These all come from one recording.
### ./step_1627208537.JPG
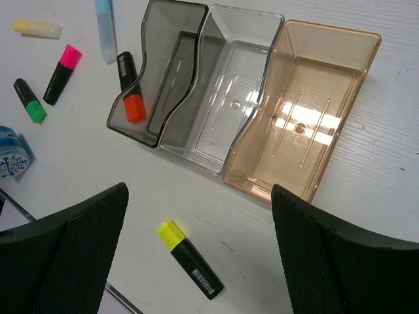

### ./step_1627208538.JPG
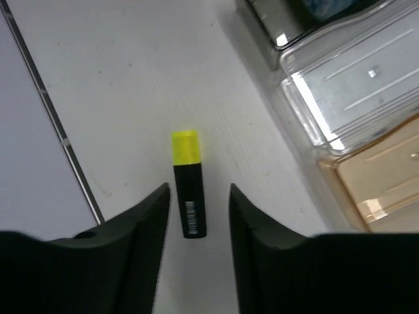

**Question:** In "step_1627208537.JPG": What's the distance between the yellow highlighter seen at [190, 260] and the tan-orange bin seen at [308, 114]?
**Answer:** My estimate is 21.6 centimeters.

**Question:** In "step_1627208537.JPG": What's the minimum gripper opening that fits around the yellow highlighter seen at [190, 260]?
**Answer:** 2.7 centimeters

